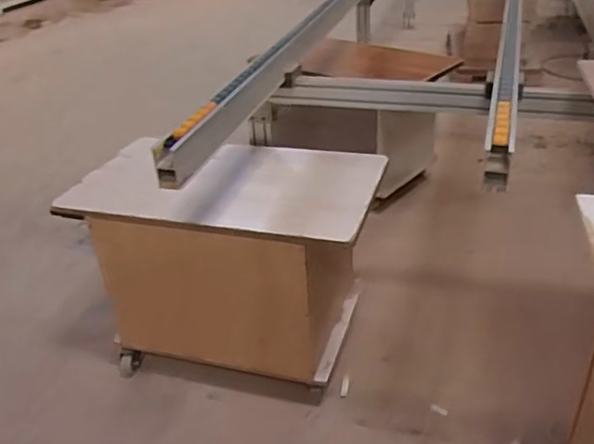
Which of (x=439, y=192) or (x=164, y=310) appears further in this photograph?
(x=439, y=192)

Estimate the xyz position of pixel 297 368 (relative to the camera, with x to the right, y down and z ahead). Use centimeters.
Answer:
(0.1, 39.9, 159.6)

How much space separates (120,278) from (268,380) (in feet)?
1.68

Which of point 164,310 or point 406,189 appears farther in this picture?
point 406,189

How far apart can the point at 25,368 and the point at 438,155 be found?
185.1 centimetres

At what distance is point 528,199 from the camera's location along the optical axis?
2562 mm

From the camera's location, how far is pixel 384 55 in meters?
2.73

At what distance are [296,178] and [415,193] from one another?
1.12 m

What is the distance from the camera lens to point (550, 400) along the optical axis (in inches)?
60.86

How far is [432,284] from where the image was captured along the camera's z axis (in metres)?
2.11

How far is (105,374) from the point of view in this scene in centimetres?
177.0

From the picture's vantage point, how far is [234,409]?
1.68 meters

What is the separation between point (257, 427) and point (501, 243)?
127.5cm

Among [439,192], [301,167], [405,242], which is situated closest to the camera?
[301,167]

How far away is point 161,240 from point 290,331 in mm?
421

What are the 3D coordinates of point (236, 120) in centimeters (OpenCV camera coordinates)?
(-14.3, -24.0, 139.3)

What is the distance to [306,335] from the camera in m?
1.56

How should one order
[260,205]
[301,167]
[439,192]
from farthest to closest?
[439,192], [301,167], [260,205]

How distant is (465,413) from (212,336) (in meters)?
0.72

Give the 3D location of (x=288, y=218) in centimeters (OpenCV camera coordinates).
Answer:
(-2.1, -0.8, 148.9)

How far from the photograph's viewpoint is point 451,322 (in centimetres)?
189.0

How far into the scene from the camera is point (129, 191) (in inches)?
69.56

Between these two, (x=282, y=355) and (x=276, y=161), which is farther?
(x=276, y=161)
